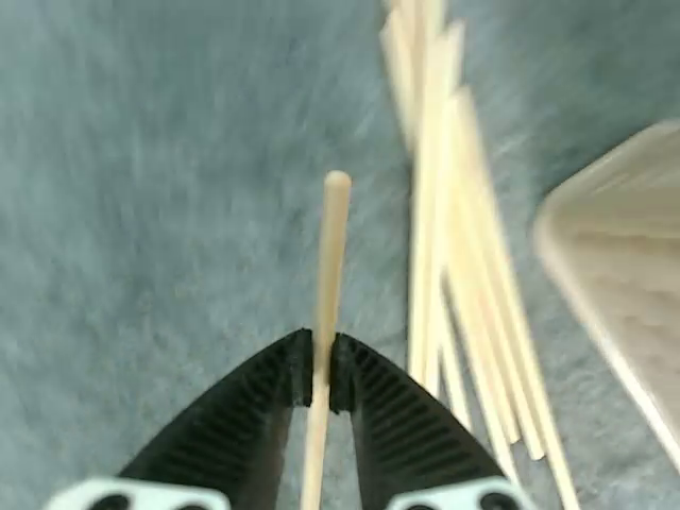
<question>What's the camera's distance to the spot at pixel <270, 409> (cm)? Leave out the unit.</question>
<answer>9.8</answer>
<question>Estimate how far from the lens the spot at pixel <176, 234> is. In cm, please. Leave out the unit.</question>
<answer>18.3</answer>
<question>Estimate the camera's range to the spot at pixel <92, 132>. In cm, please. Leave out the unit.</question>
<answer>17.9</answer>
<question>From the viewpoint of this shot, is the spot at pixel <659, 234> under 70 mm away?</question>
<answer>no</answer>
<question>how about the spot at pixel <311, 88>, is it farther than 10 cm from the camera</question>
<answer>yes</answer>
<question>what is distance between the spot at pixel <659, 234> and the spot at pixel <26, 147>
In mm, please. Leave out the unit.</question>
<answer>209</answer>
